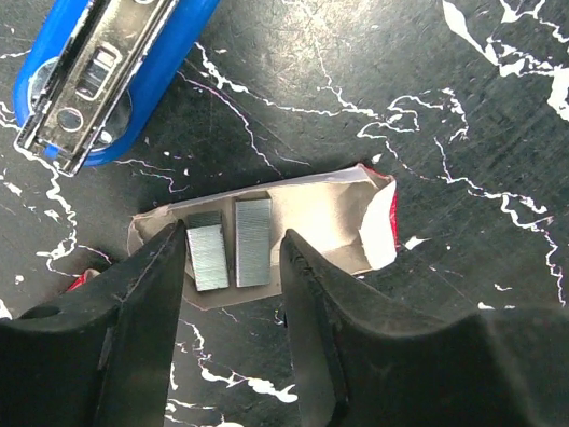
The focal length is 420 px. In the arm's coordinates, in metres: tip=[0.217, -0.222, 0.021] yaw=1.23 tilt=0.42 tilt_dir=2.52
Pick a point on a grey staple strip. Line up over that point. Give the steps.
Grey staple strip: at (254, 214)
Where the gripper would land: (230, 235)
Gap right in the picture ~ 0.008 m
Gap up in the picture ~ 0.010 m
Picture right, in the arm's axes = (cos(yaw), sin(yaw)) = (cos(1.23), sin(1.23)) = (0.334, 0.942)
Picture up, in the arm's axes = (-sin(yaw), cos(yaw)) = (-0.942, 0.334)
Move = gap right * picture right + gap up * picture up = 0.008 * (0.334, 0.942) + 0.010 * (-0.942, 0.334) = (-0.007, 0.011) m
Goal = tip + move = (0.217, -0.222) + (-0.007, 0.011) = (0.210, -0.211) m
Distance to move = sqrt((-0.007)**2 + 0.011**2) = 0.013 m
Lined up before moving (within 0.02 m)? 0.013 < 0.02, so yes
